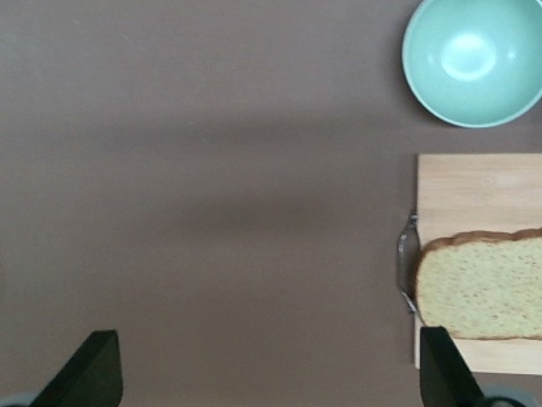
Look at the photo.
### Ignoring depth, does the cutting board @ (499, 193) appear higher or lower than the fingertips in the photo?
Higher

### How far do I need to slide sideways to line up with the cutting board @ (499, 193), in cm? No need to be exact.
Right 21 centimetres

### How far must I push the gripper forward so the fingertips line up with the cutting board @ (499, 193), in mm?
344 millimetres

